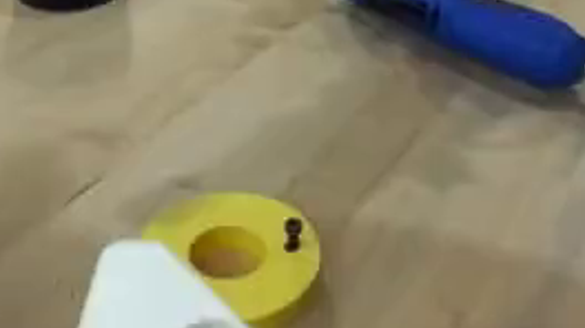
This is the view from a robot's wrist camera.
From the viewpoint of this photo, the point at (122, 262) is 15.2 centimeters away.
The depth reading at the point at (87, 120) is 50.0 centimeters.
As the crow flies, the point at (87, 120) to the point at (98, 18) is 13.6 centimeters.
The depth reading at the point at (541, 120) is 50.7 centimeters.
